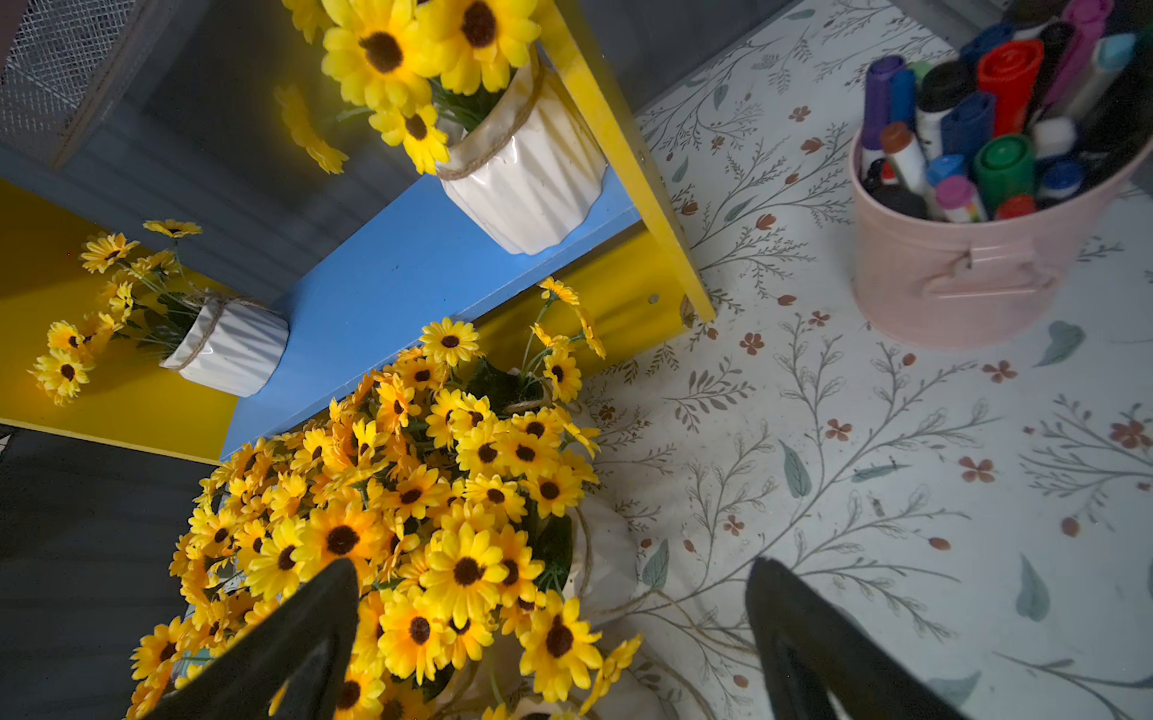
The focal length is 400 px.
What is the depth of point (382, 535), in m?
0.21
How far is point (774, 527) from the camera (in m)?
0.26
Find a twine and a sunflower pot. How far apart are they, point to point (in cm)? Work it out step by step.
Twine: at (478, 163), depth ≈ 21.4 cm
Sunflower pot: at (522, 176), depth ≈ 22.0 cm
Difference in the image plane ≈ 2.3 cm
Depth difference = 22.0 − 21.4 = 0.6 cm
Distance = √(difference in the image plane² + depth difference²) = √(2.3² + 0.6²) = 2.4 cm
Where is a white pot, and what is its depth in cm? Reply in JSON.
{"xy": [234, 361], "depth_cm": 42.2}
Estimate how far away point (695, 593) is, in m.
0.27
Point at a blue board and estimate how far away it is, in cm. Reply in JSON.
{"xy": [418, 268], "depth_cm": 35.0}
